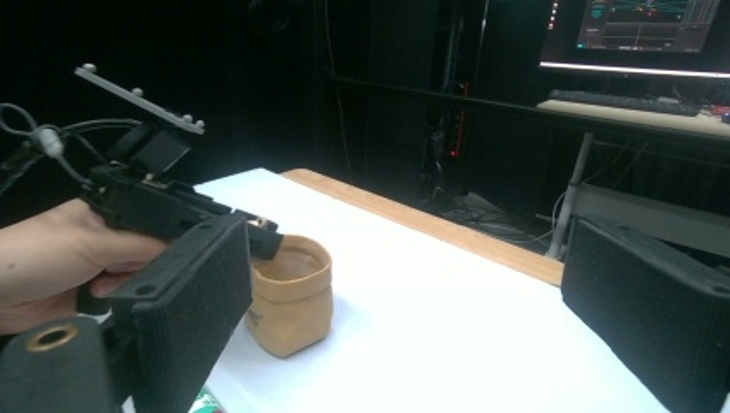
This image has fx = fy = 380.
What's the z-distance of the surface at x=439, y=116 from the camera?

7.1 ft

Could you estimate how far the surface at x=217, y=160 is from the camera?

4.5 ft

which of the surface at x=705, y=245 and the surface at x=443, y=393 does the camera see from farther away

The surface at x=705, y=245

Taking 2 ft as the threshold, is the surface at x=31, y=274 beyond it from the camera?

No

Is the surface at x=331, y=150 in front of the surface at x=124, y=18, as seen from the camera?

No

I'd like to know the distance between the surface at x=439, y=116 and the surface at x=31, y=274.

6.9 ft

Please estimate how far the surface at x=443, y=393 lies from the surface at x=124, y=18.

4.0 ft

